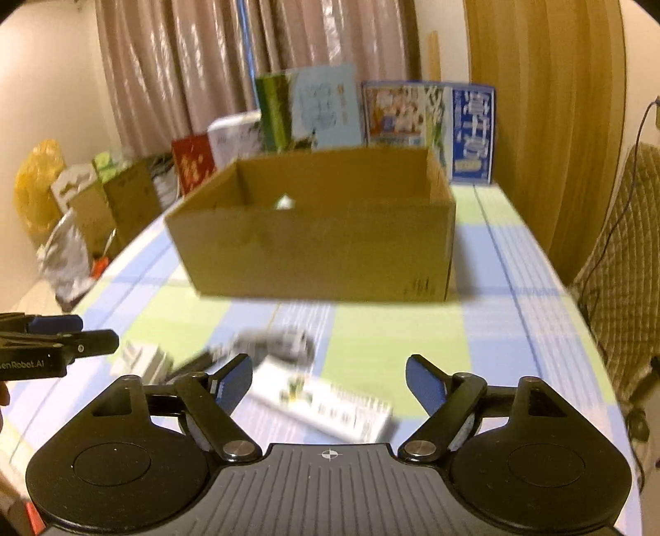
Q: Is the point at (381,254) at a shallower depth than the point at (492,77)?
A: yes
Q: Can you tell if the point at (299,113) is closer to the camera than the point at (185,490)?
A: no
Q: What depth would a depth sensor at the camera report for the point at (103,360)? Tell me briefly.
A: About 0.331 metres.
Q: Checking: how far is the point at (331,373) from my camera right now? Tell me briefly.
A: Depth: 0.296 metres.
